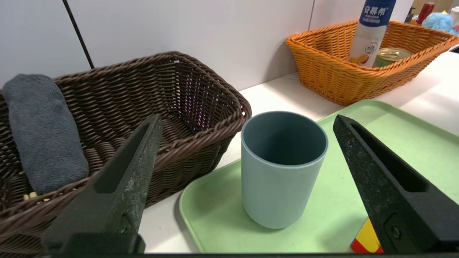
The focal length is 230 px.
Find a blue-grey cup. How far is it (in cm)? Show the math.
Position in the image: (284, 140)
Endpoints: (284, 111), (285, 226)
Span in the image = sqrt((285 - 284)^2 + (226 - 111)^2) = 115 px
Actual span: about 11.1 cm
Distance = focal length * actual span / span in the image = 230 * 11.1 / 115 = 22.2 cm
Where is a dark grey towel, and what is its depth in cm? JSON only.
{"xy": [42, 122], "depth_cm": 23.3}
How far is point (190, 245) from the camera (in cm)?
22.6
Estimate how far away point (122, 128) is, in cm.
34.4
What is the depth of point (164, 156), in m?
0.190
